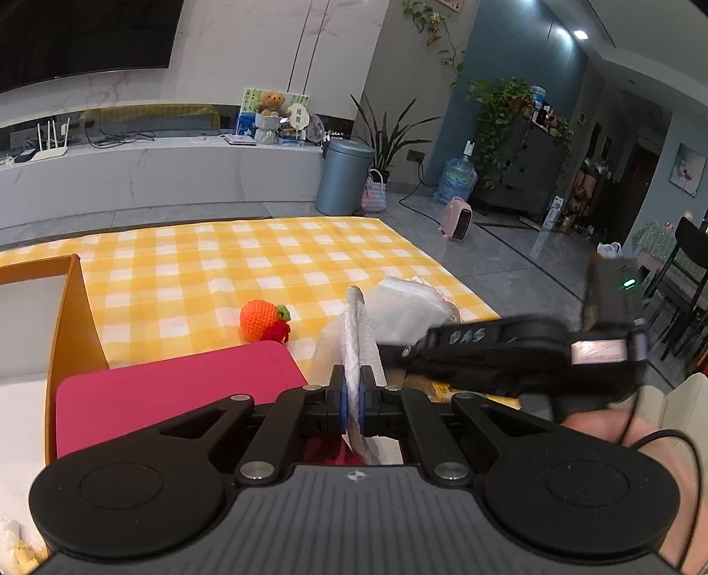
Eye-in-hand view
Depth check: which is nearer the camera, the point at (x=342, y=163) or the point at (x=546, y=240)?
The point at (x=342, y=163) is in front.

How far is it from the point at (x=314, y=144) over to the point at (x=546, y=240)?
7.2 feet or so.

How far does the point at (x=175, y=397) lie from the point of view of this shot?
About 0.4 feet.

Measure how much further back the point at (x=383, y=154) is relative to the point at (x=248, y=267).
Roughly 5.0 feet farther from the camera.

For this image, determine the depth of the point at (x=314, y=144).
The depth is 5.8 feet.

